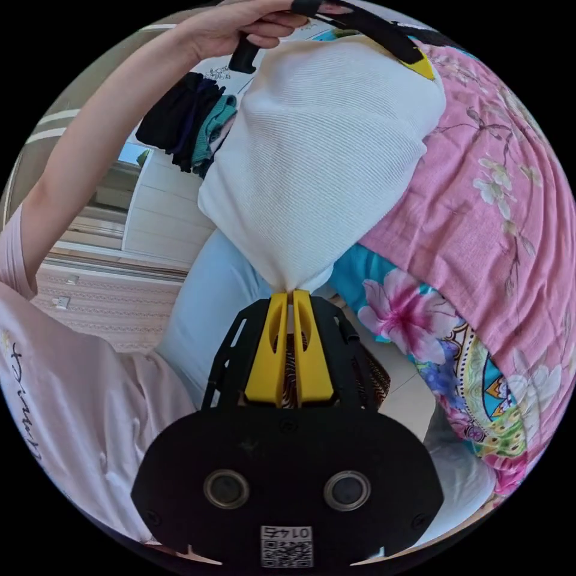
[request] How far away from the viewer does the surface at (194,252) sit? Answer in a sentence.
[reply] The camera depth at the surface at (194,252) is 176.4 centimetres.
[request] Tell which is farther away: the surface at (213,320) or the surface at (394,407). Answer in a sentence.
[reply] Out of the surface at (213,320) and the surface at (394,407), the one further from the camera is the surface at (394,407).
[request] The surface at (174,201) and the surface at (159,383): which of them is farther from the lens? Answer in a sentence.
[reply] Of the surface at (174,201) and the surface at (159,383), the more remote from the camera is the surface at (174,201).
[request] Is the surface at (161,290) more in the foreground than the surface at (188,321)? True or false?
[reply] false
